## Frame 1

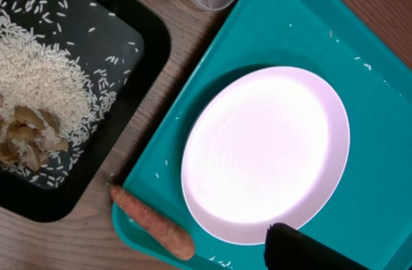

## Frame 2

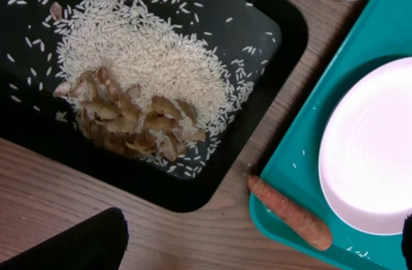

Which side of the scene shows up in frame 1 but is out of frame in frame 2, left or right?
right
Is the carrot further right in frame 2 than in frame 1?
yes
